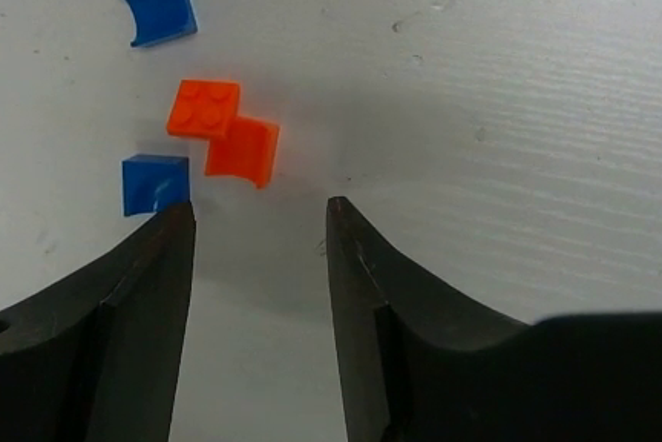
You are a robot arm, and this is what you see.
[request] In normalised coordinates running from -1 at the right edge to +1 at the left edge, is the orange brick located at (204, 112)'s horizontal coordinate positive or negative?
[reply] positive
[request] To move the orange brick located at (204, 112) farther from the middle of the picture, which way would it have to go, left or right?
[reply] left
